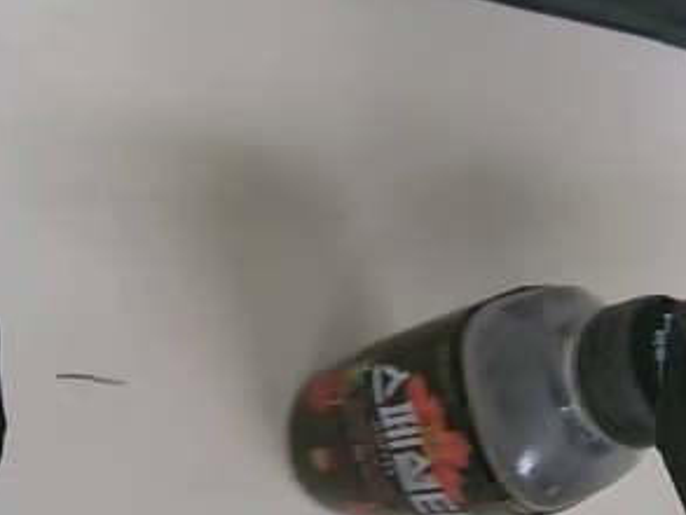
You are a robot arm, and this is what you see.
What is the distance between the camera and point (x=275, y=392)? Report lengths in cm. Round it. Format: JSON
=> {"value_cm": 36}
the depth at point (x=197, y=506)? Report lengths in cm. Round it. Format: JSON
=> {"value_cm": 33}
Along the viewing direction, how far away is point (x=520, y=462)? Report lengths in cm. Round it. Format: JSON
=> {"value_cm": 25}
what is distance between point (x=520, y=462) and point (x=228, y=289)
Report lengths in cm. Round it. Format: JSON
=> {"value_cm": 15}
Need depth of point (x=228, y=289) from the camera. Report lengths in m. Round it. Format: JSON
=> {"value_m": 0.36}
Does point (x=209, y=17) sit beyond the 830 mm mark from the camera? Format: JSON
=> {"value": false}
